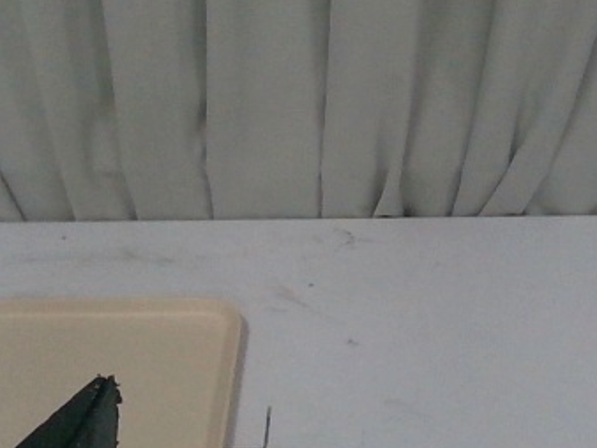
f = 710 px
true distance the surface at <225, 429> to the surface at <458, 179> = 32.0 cm
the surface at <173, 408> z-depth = 45.7 cm
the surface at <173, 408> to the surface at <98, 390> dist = 38.1 cm
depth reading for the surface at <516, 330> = 51.6 cm
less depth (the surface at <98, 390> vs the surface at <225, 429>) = the surface at <98, 390>
